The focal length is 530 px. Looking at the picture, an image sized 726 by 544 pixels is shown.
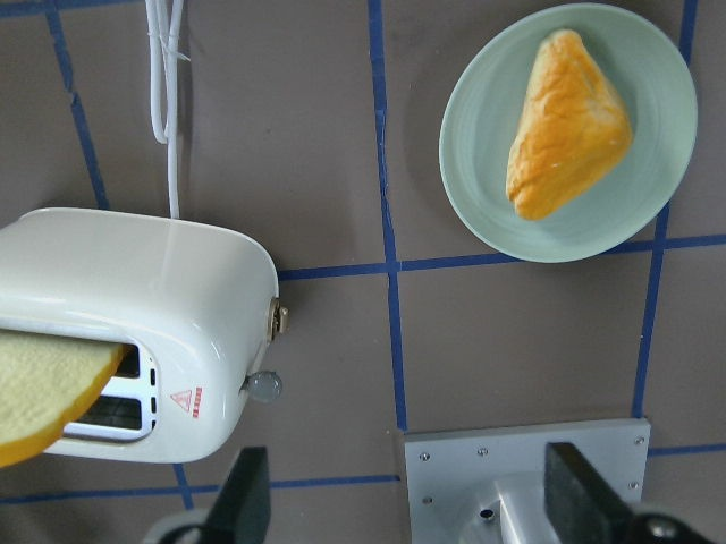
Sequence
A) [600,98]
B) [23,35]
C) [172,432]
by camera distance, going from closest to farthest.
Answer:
[172,432]
[600,98]
[23,35]

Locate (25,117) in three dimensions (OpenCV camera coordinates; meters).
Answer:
(-0.279, -0.127, 0.430)

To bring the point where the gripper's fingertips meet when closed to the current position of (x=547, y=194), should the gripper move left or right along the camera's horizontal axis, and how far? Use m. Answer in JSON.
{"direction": "right", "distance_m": 0.129}

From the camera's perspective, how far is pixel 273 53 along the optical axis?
40.9cm

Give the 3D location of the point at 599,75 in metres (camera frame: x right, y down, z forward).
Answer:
(0.169, -0.142, 0.380)

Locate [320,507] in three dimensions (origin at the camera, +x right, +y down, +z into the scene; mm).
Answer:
(-49, 258, 579)

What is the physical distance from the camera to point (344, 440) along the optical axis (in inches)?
21.48

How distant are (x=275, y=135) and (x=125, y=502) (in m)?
0.439

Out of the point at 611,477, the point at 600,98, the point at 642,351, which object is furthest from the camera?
the point at 611,477

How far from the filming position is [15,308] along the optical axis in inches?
12.50

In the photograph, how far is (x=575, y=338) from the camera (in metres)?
0.498

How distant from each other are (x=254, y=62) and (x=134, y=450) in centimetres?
29.6

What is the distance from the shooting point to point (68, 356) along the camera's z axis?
324mm

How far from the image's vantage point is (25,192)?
45.3cm

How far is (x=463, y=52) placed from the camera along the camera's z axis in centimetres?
40.7

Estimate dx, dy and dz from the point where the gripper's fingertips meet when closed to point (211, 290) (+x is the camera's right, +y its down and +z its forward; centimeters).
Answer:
(-11.6, -4.5, 19.6)

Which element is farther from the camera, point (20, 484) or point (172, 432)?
point (20, 484)

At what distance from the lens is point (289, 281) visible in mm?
481

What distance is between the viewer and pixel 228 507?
0.116 m

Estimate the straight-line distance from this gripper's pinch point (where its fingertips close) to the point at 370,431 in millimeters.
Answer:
395

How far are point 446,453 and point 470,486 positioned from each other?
2.04 inches

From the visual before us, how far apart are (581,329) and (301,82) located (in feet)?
1.096

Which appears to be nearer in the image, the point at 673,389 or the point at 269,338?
the point at 269,338

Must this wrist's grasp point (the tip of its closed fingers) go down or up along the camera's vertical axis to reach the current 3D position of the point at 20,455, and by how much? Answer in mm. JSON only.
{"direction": "down", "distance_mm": 37}

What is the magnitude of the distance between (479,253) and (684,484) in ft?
1.171

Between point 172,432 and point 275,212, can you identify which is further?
point 275,212

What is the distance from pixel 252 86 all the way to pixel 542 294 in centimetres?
30.9
